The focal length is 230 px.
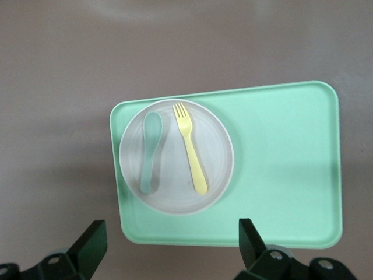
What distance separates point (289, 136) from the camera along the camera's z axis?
1.201 ft

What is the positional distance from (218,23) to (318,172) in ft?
0.970

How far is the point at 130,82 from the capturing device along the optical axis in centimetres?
41.3

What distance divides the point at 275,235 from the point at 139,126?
30.3cm

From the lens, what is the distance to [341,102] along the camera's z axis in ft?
1.142

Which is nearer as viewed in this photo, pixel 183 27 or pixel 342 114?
pixel 342 114

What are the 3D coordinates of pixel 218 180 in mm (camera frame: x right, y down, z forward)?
(54, 68, 393)

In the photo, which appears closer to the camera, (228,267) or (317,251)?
(317,251)

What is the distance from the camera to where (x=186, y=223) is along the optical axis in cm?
41.5

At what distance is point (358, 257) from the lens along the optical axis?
1.194 ft

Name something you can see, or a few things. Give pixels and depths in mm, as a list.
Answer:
- round beige plate [173,176]: 409 mm
- light-green tray [280,164]: 373 mm
- pale-yellow fork [191,150]: 390 mm
- grey-green spoon [150,152]: 392 mm

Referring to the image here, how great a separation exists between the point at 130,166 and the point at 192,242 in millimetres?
182

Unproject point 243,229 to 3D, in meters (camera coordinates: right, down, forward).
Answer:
(0.033, 0.053, 0.134)

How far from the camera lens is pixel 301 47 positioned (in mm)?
352

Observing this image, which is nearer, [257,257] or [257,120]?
[257,257]

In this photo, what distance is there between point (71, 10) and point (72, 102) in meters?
0.172

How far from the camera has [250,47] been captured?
367 millimetres

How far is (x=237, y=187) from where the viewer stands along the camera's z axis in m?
0.391
